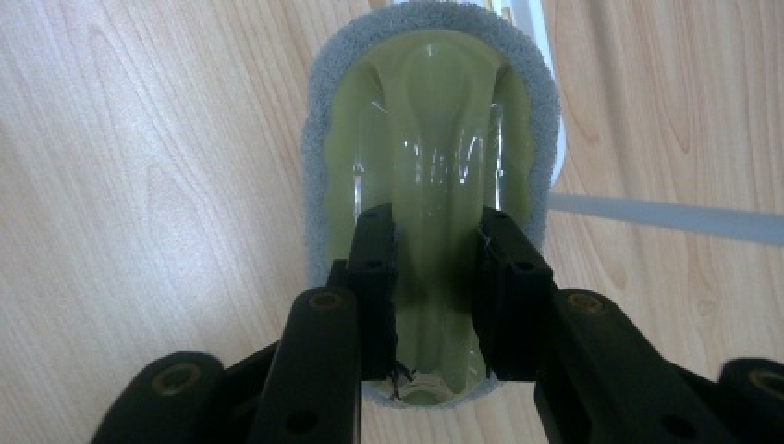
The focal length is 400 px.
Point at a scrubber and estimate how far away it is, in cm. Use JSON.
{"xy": [431, 132], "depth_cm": 9.3}
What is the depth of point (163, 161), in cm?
17.9
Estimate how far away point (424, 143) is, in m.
0.093
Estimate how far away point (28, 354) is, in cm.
17.7
